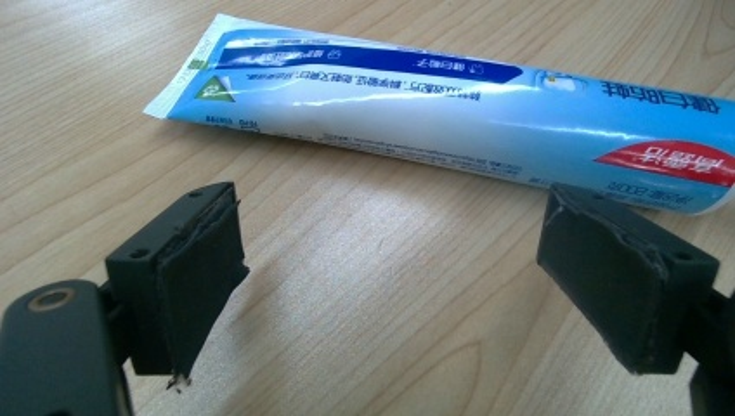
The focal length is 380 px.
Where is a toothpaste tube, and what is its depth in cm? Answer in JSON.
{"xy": [524, 125], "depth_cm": 11.4}
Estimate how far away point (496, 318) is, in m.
0.12
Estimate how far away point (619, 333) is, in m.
0.07
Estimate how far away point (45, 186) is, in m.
0.13
